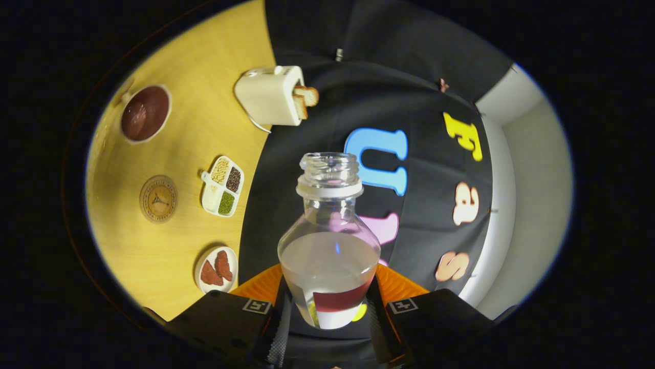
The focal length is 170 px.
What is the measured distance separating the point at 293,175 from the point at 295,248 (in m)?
0.595

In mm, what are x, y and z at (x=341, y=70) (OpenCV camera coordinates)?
(57, -838, 760)

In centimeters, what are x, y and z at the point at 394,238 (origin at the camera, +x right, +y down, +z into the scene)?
(26.8, 22.8, 65.4)

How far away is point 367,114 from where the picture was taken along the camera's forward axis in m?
0.720

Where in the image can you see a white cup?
(145, 113)

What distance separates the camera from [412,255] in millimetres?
650

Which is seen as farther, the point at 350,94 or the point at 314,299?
the point at 350,94

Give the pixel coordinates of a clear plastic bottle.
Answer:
(330, 246)

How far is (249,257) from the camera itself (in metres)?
0.595

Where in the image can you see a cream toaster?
(274,95)

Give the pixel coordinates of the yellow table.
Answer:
[169, 241]

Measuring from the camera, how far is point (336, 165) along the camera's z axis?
3.15 inches

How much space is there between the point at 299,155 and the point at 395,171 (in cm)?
42.0

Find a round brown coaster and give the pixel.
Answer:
(158,199)

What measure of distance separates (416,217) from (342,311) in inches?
27.09

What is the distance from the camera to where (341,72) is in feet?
2.484

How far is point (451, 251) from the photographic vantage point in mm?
669

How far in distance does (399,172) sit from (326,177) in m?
0.690

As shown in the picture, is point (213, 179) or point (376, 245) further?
point (213, 179)

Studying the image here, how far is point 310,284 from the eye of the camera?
81 millimetres

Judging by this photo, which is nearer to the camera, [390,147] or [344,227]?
[344,227]

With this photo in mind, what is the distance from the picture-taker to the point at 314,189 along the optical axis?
0.081 metres
